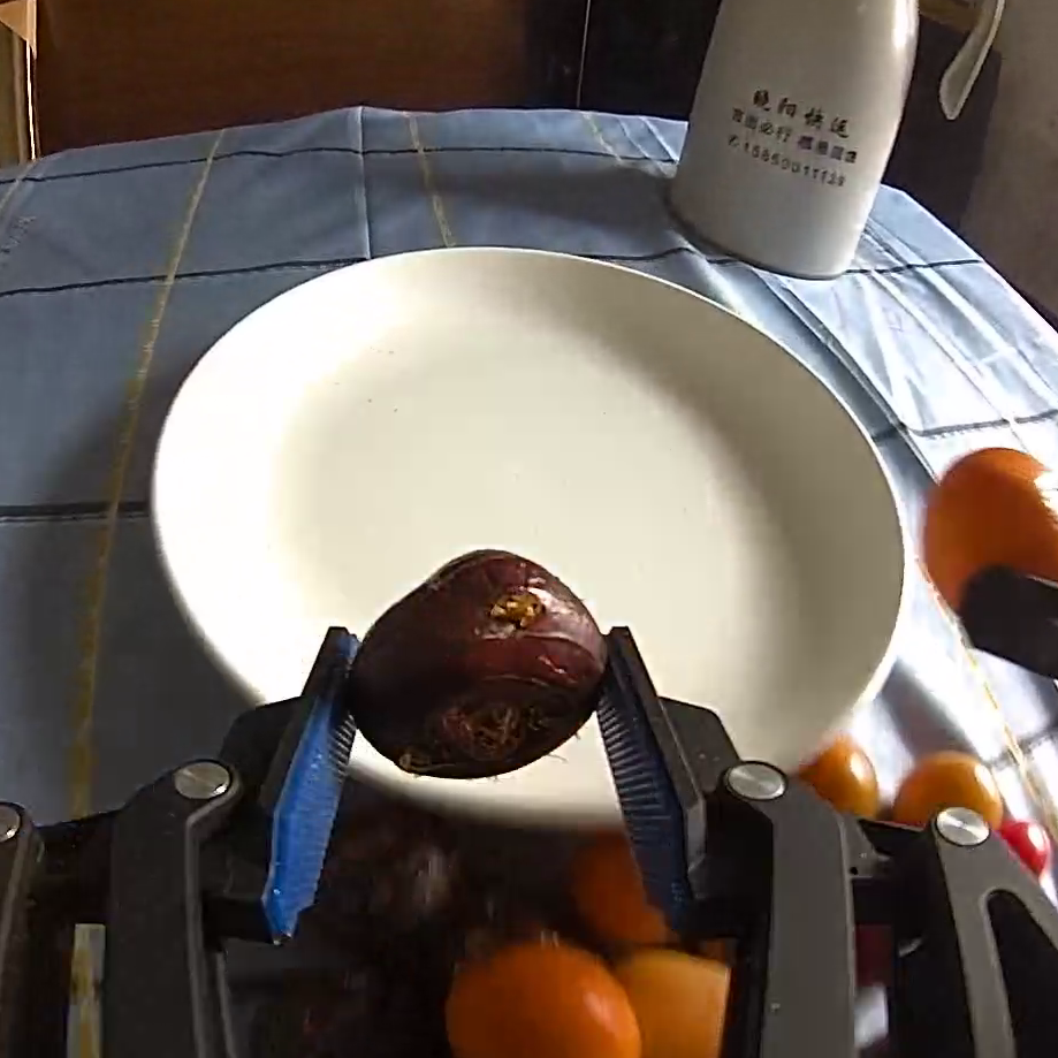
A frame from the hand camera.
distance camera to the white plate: 276 mm
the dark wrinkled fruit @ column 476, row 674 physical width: 39 mm
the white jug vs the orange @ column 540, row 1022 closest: The orange
